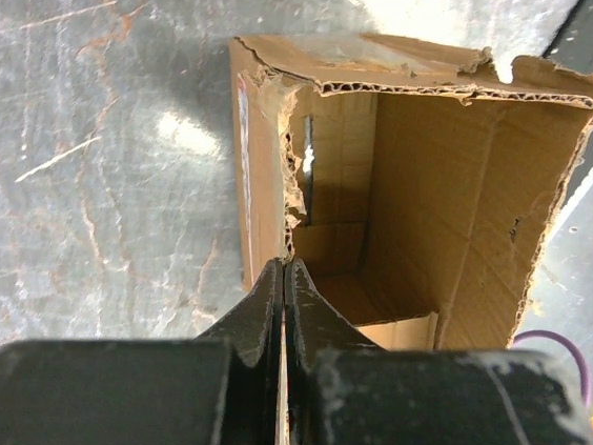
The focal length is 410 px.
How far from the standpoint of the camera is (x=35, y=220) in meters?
0.30

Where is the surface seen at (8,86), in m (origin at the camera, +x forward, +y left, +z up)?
(0.260, 0.187, 0.088)

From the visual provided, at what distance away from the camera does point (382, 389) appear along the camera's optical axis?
0.105ft

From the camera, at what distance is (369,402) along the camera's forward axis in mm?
31

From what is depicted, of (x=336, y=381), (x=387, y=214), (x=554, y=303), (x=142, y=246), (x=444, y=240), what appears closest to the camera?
(x=336, y=381)

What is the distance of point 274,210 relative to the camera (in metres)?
0.14

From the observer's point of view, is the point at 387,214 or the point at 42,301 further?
the point at 42,301

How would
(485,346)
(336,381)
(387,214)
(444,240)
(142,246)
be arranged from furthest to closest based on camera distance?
(142,246) > (387,214) > (444,240) > (485,346) > (336,381)

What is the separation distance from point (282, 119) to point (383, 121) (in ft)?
0.60

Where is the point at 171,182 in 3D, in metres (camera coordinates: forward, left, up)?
(0.314, 0.096, 0.031)

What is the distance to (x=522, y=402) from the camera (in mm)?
31

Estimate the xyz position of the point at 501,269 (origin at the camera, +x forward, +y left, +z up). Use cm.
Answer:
(18.9, -9.3, -2.1)

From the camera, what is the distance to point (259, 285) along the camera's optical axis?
0.378 ft

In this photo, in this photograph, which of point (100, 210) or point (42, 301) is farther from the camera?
point (42, 301)

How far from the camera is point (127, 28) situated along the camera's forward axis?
0.858ft

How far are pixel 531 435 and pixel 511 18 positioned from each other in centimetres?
36.6

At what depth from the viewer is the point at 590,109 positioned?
13.9 centimetres

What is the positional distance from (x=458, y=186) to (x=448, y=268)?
0.05 meters

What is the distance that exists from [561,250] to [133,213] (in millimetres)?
428

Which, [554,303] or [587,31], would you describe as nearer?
[587,31]

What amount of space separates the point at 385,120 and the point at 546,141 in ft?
0.45

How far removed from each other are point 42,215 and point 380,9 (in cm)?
28.9

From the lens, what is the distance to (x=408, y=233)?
272 mm
